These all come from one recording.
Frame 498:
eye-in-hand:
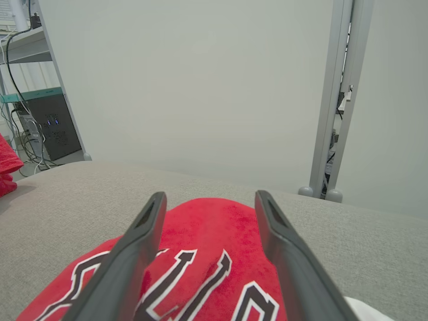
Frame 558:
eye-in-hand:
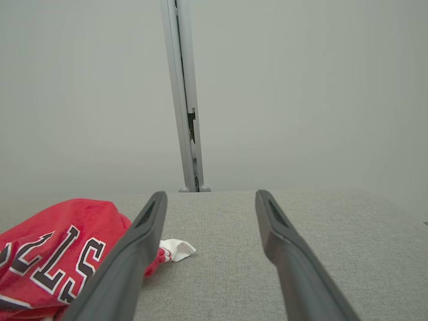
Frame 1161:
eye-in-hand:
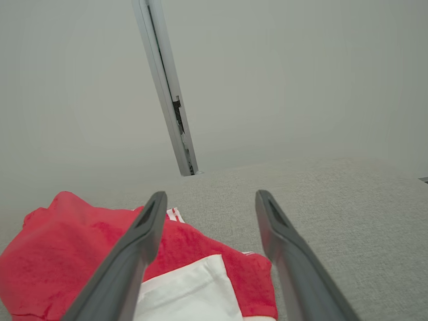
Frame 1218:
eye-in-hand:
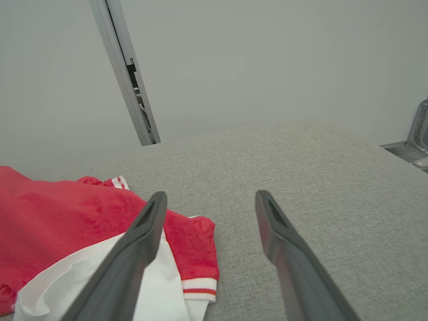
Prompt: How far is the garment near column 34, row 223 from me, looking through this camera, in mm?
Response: The range from the camera to the garment near column 34, row 223 is 195 mm.

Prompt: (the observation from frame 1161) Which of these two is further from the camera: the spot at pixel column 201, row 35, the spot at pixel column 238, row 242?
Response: Of the spot at pixel column 201, row 35 and the spot at pixel column 238, row 242, the camera is farther from the spot at pixel column 201, row 35.

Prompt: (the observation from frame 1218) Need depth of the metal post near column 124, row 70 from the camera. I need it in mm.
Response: Seen from the camera, the metal post near column 124, row 70 lies at a depth of 605 mm.

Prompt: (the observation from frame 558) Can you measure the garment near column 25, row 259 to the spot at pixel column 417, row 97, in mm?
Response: The garment near column 25, row 259 and the spot at pixel column 417, row 97 sit about 910 mm from each other.

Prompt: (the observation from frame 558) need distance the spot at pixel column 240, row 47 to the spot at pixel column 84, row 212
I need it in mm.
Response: As the crow flies, the spot at pixel column 240, row 47 to the spot at pixel column 84, row 212 is 555 mm.

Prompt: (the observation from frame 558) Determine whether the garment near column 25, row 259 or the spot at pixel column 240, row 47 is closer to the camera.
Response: Between the garment near column 25, row 259 and the spot at pixel column 240, row 47, the one closer to the camera is the garment near column 25, row 259.

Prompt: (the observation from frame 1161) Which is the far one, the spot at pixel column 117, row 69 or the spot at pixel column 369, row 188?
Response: Seen from the camera, of the spot at pixel column 117, row 69 and the spot at pixel column 369, row 188 the further one is the spot at pixel column 117, row 69.

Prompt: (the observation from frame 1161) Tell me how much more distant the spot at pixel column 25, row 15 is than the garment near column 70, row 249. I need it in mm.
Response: The spot at pixel column 25, row 15 sits deeper in the scene than the garment near column 70, row 249, by 322 mm.

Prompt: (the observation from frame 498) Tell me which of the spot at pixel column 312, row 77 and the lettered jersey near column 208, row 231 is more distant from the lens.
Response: Between the spot at pixel column 312, row 77 and the lettered jersey near column 208, row 231, the more distant from the lens is the spot at pixel column 312, row 77.

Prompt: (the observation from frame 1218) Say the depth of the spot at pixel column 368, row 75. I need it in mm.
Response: Judging by eye, the spot at pixel column 368, row 75 is 721 mm from the camera.

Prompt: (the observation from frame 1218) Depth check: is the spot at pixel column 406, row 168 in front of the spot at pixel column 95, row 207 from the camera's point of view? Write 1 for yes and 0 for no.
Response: 0

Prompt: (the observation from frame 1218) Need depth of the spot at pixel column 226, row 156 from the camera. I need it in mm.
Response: The spot at pixel column 226, row 156 has a depth from the camera of 342 mm.

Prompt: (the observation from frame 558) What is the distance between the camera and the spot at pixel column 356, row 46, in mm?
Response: The spot at pixel column 356, row 46 sits 586 mm from the camera.

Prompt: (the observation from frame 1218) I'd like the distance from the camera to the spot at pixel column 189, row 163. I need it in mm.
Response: The range from the camera to the spot at pixel column 189, row 163 is 337 mm.

